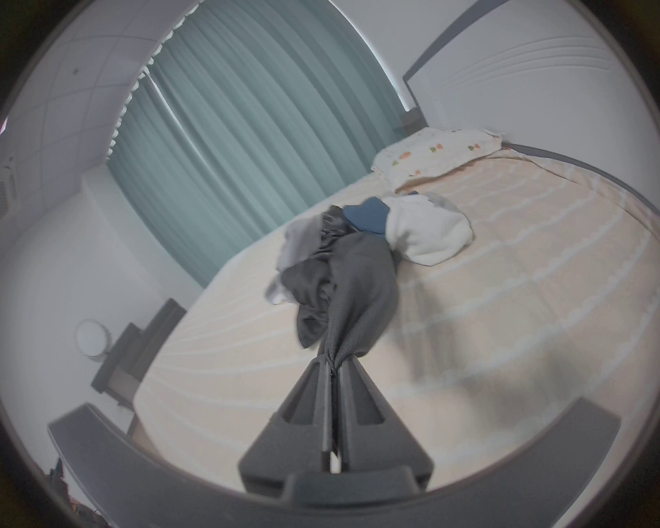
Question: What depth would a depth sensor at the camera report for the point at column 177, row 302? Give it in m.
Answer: 2.083 m, roughly.

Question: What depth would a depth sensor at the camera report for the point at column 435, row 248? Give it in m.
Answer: 0.262 m, roughly.

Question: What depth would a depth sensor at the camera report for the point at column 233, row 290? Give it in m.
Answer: 0.790 m, roughly.

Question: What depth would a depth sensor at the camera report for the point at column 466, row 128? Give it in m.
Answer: 0.501 m, roughly.

